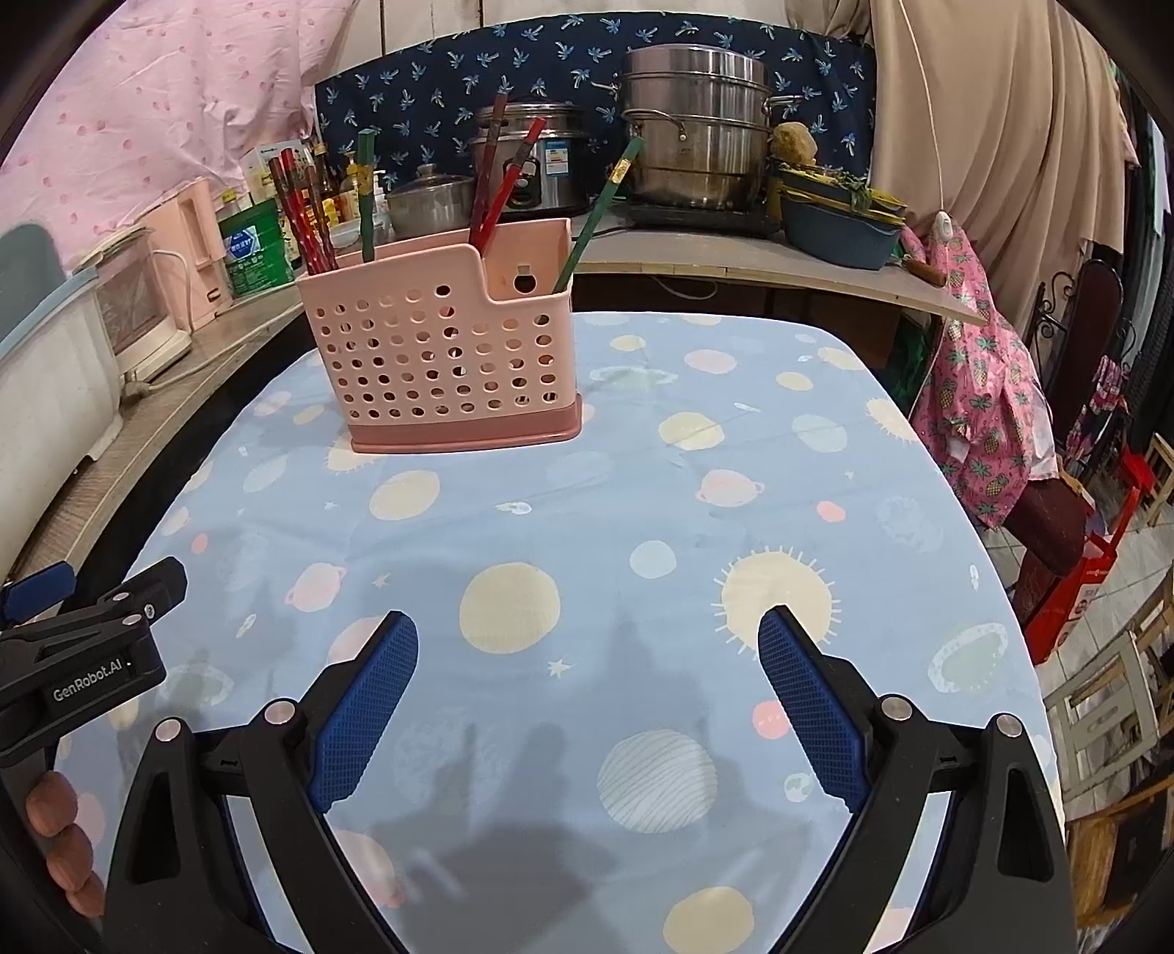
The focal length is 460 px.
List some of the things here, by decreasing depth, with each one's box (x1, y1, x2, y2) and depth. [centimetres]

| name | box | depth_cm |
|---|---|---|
| silver cooking pot | [386, 164, 475, 239] | 70.2 |
| pink plastic basket | [297, 219, 581, 453] | 26.6 |
| chopstick | [471, 117, 546, 257] | 25.8 |
| chopstick | [551, 136, 643, 294] | 25.1 |
| chopstick | [469, 93, 508, 244] | 24.1 |
| chopstick | [268, 156, 326, 274] | 21.9 |
| chopstick | [357, 128, 376, 263] | 15.2 |

